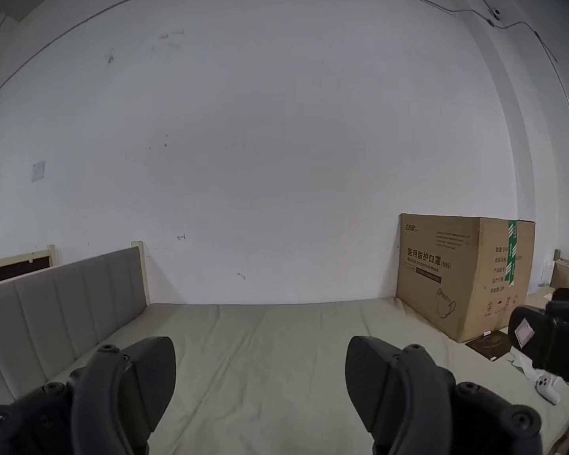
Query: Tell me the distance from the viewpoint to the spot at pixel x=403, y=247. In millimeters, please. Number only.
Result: 1195
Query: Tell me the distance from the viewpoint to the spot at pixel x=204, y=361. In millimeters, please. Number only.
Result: 627
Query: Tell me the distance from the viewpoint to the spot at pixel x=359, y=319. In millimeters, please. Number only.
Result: 954
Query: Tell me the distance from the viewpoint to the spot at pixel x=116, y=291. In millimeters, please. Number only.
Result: 814
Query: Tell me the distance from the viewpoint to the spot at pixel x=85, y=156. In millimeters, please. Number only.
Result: 1060
